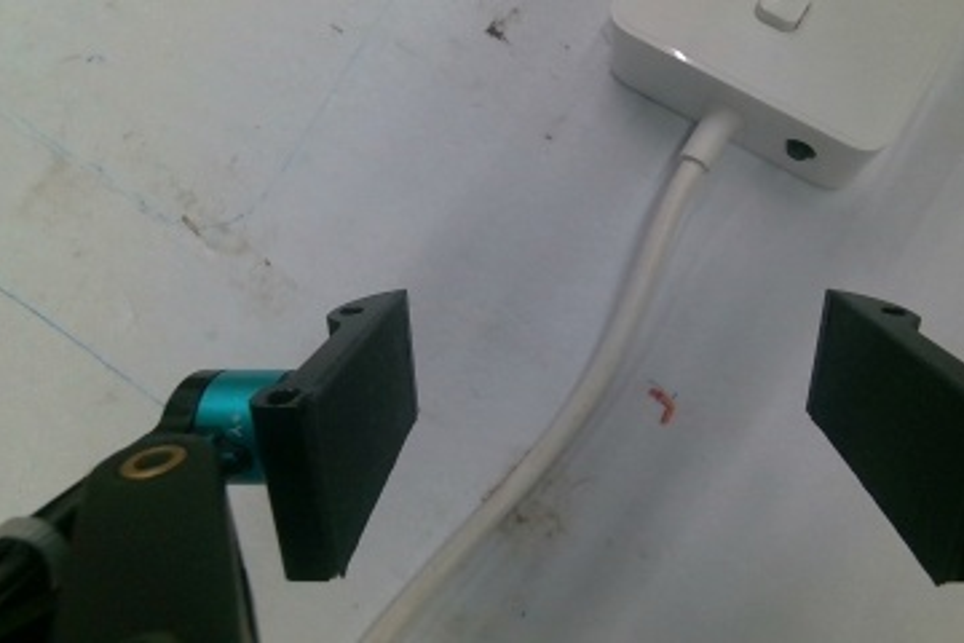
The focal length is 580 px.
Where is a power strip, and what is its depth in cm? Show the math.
Location: (820, 65)
Opposite edges: (641, 93), (925, 93)
Size in the image = 925 − 641 = 284 px
True size ≈ 7.8 cm
Distance = focal length × true size ÷ size in the image = 580 × 7.8 ÷ 284 = 15.9 cm
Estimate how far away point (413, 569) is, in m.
0.181
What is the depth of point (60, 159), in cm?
21.3
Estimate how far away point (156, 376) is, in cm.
19.9
